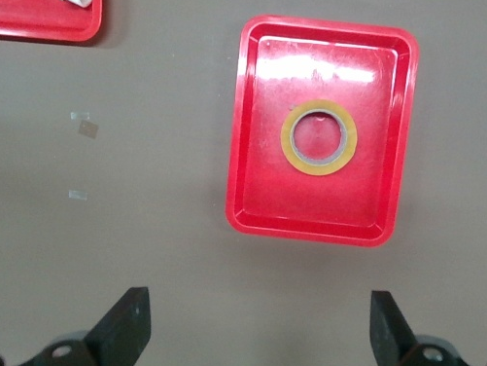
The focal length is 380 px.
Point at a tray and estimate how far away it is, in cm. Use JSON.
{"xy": [267, 195], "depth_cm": 61.2}
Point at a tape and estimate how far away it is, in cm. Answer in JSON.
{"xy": [319, 167], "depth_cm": 56.3}
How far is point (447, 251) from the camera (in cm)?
61.2
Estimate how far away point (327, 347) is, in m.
0.641
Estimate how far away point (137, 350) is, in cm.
14.0
